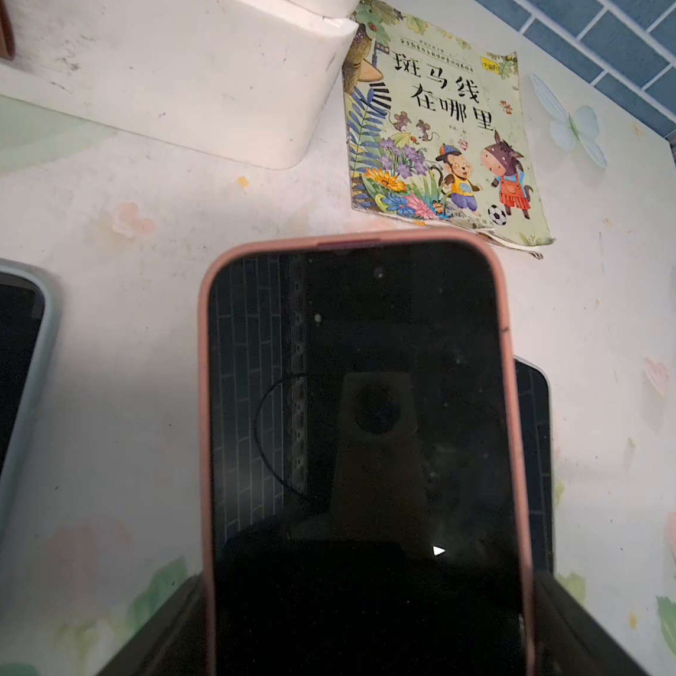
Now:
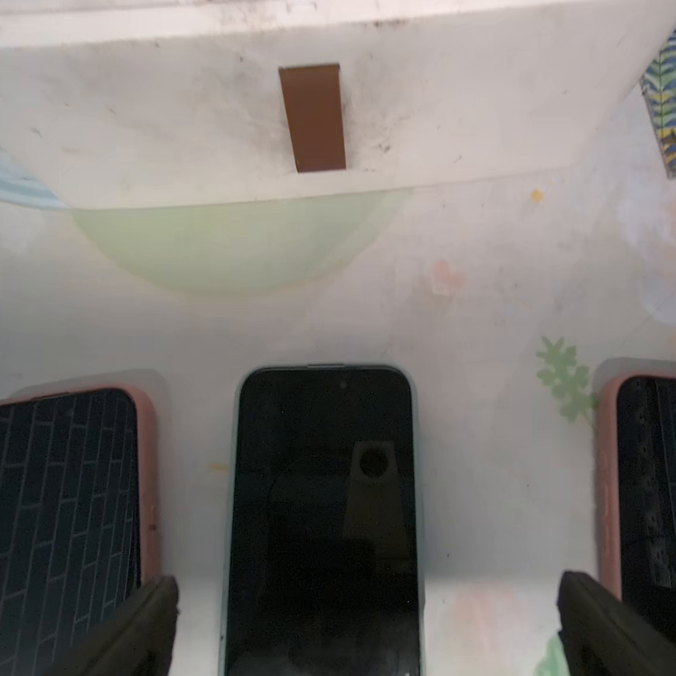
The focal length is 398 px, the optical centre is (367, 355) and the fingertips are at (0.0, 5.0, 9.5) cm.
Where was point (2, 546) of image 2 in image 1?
out of view
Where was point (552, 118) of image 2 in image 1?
[245, 108]
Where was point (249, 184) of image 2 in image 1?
out of view
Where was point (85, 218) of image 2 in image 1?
out of view
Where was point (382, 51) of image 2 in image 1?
out of view
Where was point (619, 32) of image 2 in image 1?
[281, 50]
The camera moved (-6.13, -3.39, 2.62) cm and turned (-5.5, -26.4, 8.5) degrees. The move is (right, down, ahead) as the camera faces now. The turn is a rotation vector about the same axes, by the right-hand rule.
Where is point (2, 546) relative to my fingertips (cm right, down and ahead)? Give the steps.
In image 1: out of view, so can't triangulate
Depth by eye ≈ 14.6 cm
Right of the camera ≈ -13.4 cm
Down from the camera ≈ 6.5 cm
Offset = (right, down, depth) - fingertips = (-13.4, 6.5, 14.6) - (0.0, 5.0, 9.5) = (-13.4, 1.5, 5.1) cm
Between the fingers? no
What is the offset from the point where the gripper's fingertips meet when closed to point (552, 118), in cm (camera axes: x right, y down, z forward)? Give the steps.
In image 1: (245, 108)
Lens distortion: small
Without the rotation = (245, 108) rotated by (5.5, 26.4, -8.5) degrees = (392, 74)
Shift in x = 392 - 552 = -160 px
Pixels from centre = 392 - 367 = 25 px
Depth = (focal length × move right - pixels from centre × move ahead) / shift = (398 × (-6.13) - 25 × 2.62) / (-160) = (-2439.74 - 65.5) / (-160) = -2505.24 / (-160) = 15.7 cm
Right of the camera ≈ 7.3 cm
Down from the camera ≈ -8.8 cm
Offset = (right, down, depth) - fingertips = (7.3, -8.8, 15.7) - (0.0, 5.0, 9.5) = (7.3, -13.8, 6.2) cm
Between the fingers? no
